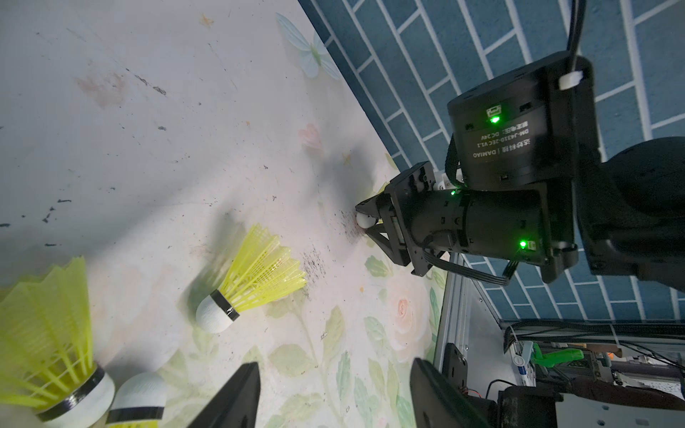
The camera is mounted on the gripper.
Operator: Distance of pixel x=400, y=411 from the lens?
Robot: 31.2 cm
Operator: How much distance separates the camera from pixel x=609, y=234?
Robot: 13.7 cm
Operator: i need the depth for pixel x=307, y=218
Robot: 27.1 cm
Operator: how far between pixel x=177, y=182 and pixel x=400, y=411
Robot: 35.3 cm
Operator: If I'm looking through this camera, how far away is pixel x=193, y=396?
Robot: 16.9 cm
